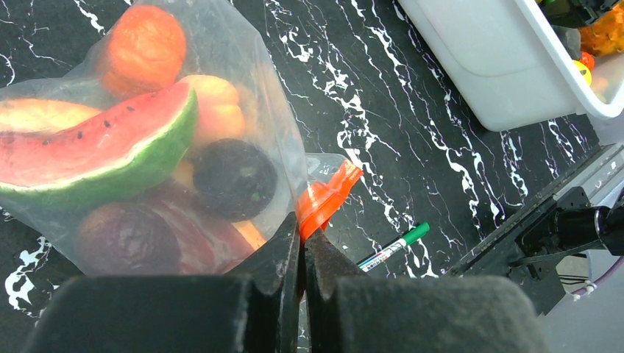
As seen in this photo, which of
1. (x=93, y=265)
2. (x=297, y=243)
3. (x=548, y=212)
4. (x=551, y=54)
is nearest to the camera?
(x=297, y=243)

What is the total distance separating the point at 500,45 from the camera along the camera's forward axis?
14.61 inches

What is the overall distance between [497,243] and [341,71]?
31.9 cm

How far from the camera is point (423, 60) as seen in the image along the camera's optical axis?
453mm

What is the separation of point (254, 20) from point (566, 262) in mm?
577

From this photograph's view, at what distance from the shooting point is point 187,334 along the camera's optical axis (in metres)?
0.03

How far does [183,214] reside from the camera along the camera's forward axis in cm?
24.2

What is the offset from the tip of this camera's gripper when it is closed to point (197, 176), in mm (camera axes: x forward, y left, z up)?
(92, 80, 21)

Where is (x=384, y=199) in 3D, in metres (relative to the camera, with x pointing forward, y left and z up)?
(0.381, -0.093, -0.024)

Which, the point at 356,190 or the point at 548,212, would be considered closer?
the point at 356,190

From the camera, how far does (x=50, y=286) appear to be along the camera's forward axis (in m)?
0.24

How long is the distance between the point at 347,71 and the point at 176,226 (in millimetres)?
274

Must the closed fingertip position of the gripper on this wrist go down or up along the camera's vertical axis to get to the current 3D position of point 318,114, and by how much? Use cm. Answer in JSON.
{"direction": "up", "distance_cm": 9.4}

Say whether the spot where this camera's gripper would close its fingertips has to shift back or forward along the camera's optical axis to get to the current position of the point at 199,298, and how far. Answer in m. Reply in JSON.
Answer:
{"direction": "back", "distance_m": 0.116}

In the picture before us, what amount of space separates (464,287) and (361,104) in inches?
14.90

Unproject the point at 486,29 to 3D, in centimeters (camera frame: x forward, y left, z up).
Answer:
(37.0, -21.2, 17.7)

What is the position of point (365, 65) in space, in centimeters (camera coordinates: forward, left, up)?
(40.9, -7.6, 14.8)

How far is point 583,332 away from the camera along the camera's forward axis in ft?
1.57

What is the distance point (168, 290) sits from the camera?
34 mm

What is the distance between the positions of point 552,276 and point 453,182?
0.23m

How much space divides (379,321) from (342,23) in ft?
1.43

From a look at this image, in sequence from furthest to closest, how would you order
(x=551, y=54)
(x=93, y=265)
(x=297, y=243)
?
(x=551, y=54)
(x=93, y=265)
(x=297, y=243)

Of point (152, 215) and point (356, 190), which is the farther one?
point (356, 190)

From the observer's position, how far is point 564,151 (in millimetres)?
553

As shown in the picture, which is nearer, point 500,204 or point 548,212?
point 500,204

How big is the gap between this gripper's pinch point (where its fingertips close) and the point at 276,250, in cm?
5.3

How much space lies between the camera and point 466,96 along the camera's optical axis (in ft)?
1.49
